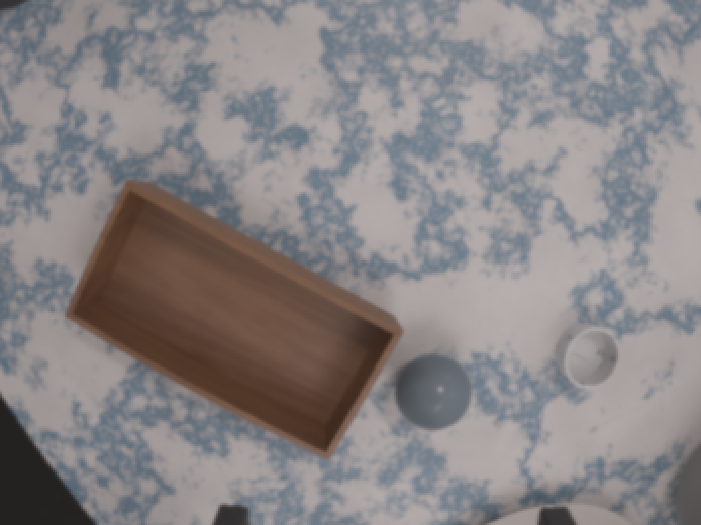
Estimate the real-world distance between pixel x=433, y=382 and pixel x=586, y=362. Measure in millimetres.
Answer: 102mm
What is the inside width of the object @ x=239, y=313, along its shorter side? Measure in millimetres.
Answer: 67mm
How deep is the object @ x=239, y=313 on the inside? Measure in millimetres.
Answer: 37mm
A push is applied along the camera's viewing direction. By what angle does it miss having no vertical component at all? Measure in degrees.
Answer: 84°
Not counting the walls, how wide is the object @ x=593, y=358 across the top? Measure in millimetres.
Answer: 31mm
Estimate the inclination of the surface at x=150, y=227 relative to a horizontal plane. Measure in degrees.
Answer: 1°
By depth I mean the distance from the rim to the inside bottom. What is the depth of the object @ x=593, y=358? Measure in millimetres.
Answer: 15mm
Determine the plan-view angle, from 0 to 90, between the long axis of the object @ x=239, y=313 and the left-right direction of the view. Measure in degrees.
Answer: 29°
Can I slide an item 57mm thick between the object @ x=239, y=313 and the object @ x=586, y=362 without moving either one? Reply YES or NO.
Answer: YES
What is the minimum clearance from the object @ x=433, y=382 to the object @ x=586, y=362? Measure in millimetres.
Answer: 53mm
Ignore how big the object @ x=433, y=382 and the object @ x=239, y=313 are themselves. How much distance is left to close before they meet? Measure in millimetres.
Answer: 14mm
